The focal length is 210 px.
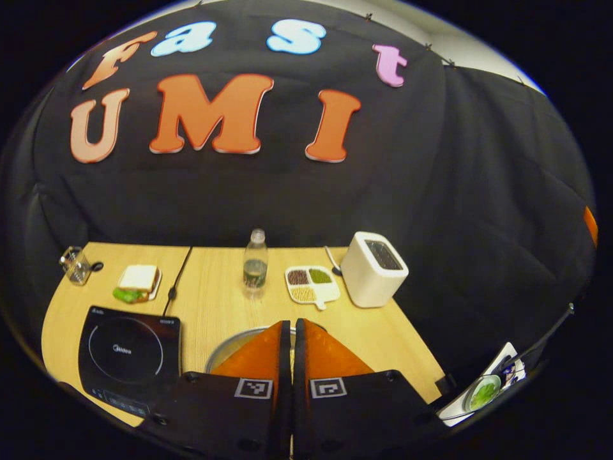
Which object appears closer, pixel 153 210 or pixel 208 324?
pixel 208 324

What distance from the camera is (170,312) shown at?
0.396 m

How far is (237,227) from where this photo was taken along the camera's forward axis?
710 mm

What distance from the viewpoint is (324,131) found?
1.712 ft

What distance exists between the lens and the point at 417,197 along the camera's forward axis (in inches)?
28.15

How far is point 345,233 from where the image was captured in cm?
83.6

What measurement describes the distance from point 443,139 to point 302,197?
0.580 meters

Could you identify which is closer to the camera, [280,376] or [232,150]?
[280,376]

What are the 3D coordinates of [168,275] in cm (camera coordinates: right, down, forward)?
(-42.2, 16.0, 51.2)

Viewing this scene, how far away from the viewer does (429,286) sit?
75.5 centimetres

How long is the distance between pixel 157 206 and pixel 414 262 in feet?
3.570

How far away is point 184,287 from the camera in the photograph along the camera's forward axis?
488 mm

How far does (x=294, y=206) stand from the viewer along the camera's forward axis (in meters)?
0.698

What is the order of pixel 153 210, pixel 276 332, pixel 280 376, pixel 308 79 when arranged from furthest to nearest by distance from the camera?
pixel 153 210, pixel 308 79, pixel 276 332, pixel 280 376

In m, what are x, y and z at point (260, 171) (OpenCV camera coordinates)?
(-0.138, -0.205, 0.593)

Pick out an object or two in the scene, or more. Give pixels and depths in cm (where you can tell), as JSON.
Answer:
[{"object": "round grey metal pot", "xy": [230, 345], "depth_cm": 32.8}, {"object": "black cable", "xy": [173, 289]}, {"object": "white boxy toaster", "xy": [373, 268], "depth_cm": 48.0}, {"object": "small green-filled bowl", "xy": [484, 392]}, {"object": "small clear glass jar", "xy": [75, 264]}, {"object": "light wooden tabletop", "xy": [213, 306], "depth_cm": 45.8}]

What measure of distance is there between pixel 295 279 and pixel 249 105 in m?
0.593

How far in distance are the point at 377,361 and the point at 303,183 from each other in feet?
2.040
